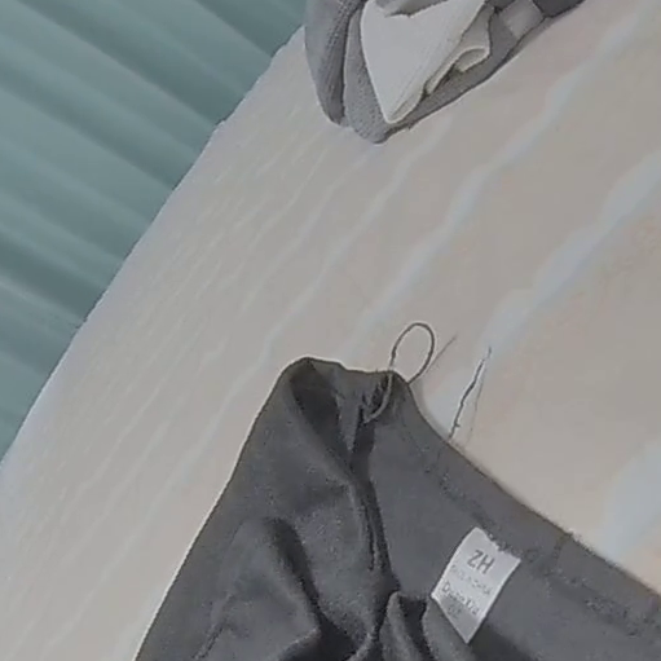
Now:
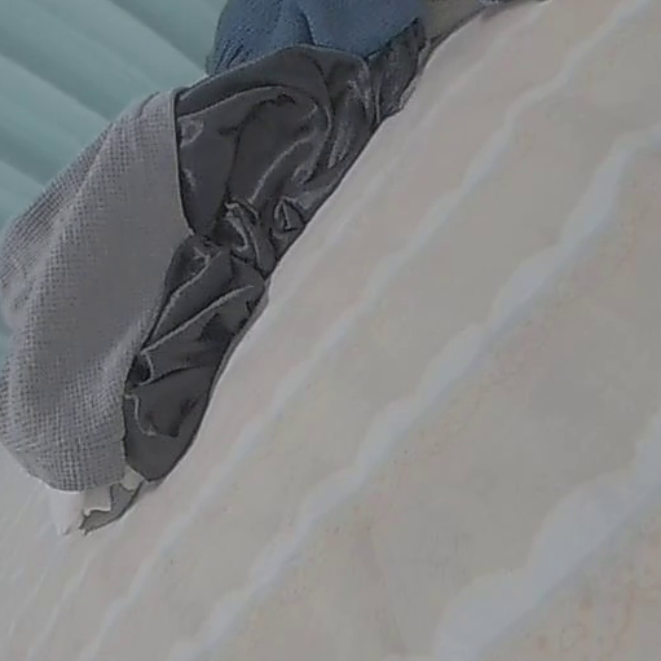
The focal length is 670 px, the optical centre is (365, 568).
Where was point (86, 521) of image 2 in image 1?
[427, 99]
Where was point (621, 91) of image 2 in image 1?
out of view
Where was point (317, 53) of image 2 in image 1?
out of view
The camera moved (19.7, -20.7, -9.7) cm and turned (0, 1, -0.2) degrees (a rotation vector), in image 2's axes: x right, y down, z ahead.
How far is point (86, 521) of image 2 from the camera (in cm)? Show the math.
Same point in image 1: (427, 99)
Lens distortion: too large to triangulate
Estimated depth ≈ 39.3 cm
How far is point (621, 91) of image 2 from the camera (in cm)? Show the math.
Same point in image 1: out of view, so can't triangulate
Estimated depth ≈ 17.1 cm
